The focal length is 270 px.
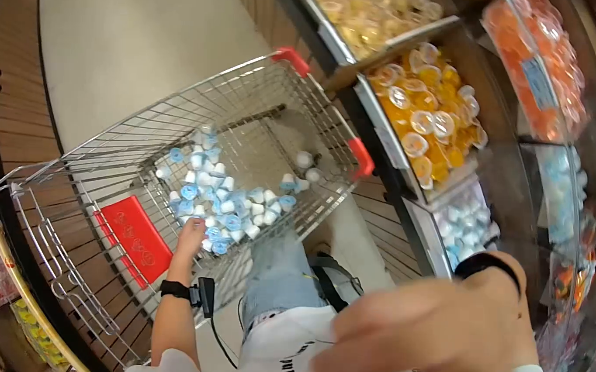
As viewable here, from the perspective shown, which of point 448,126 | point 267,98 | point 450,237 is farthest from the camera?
point 267,98

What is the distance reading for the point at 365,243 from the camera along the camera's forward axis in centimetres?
129.7

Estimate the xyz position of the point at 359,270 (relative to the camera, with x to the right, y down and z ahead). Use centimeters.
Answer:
(32.6, 45.1, 134.7)

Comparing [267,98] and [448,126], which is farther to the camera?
[267,98]

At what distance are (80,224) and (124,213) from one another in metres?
0.63

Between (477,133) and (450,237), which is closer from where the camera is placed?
(477,133)

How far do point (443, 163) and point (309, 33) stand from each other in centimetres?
46.7

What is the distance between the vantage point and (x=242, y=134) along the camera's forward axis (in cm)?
80.0

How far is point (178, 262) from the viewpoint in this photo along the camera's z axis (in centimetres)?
44.3

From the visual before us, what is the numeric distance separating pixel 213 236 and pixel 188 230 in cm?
28.5

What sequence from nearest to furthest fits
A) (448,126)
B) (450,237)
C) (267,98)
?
(448,126) → (450,237) → (267,98)

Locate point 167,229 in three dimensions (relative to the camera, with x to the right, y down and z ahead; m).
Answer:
(-0.387, 0.139, 0.732)

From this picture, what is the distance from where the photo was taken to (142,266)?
1.785ft

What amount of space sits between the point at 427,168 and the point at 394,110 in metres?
0.14

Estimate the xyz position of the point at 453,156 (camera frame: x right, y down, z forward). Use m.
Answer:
(0.376, -0.060, 0.566)

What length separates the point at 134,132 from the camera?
519 millimetres

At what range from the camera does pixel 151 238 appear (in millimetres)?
628

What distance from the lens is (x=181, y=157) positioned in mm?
783

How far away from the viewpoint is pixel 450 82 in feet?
1.79

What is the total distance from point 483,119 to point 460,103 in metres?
0.10

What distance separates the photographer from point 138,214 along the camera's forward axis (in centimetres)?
62.2

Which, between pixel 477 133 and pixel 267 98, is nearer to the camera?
pixel 477 133

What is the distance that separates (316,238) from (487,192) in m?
0.75
